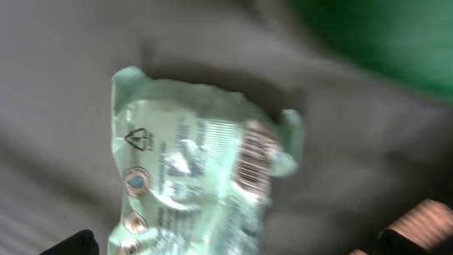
Moving forward 0.86 cm, would the gripper's fingertips stop short of the white barcode label? True or false? Answer: True.
Should the gripper move to the right or to the left in order to pull away from the white barcode label? Answer: left
Robot gripper question: is the green pack more than 8 cm from the fingertips in a straight line? True or false? Answer: False.
